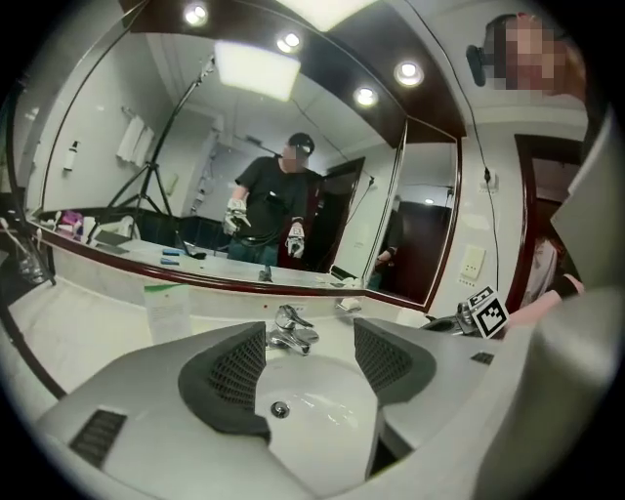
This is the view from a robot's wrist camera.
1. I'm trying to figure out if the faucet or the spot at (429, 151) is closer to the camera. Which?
faucet
